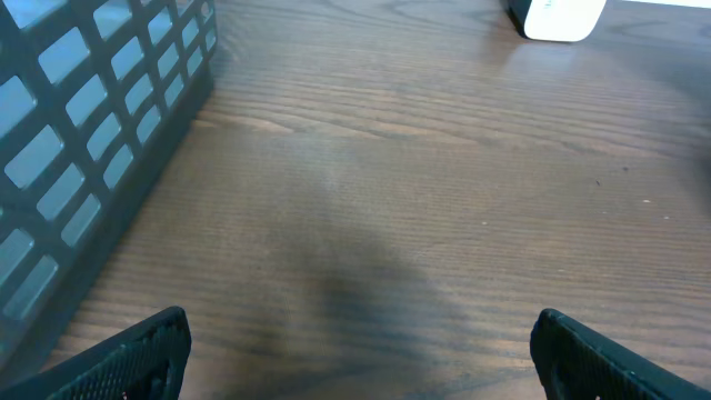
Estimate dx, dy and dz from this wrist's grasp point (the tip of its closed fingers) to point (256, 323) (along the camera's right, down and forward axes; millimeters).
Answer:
(-56, 36, 107)

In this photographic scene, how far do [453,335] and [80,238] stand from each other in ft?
0.661

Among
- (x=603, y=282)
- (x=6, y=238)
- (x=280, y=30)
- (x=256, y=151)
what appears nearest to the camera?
(x=6, y=238)

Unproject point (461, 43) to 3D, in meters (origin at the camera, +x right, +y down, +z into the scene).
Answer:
(0.119, -0.180, 0.413)

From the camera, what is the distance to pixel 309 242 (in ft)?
0.778

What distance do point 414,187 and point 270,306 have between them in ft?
0.442

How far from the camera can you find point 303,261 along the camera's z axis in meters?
0.228

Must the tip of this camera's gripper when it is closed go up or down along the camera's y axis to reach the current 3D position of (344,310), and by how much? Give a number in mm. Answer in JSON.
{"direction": "down", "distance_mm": 31}

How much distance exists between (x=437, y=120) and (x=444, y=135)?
0.77 inches

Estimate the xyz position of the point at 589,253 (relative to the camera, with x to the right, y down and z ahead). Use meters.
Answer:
(0.162, 0.037, 0.251)

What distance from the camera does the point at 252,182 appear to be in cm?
26.3

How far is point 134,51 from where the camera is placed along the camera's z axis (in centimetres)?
18.8

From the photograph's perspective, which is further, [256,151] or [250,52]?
[250,52]

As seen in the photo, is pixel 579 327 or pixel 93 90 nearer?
pixel 579 327

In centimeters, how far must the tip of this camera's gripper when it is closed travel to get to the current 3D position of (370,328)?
11.8

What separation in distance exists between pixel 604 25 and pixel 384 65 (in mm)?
333

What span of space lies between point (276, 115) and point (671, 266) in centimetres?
32.0

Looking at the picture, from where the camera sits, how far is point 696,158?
1.065ft

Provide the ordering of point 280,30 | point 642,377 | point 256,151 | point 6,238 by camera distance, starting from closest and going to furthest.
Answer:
point 642,377
point 6,238
point 256,151
point 280,30

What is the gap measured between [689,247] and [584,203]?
75mm

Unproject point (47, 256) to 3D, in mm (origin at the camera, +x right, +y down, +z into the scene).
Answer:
(-135, 24, 155)

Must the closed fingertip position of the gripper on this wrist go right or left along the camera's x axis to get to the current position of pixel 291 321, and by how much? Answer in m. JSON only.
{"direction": "left", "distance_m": 0.037}

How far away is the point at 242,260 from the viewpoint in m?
0.225

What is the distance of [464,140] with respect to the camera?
1.022 ft

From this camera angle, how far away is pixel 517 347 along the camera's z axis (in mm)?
207

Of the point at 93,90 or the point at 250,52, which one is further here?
the point at 250,52

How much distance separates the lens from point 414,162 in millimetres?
290
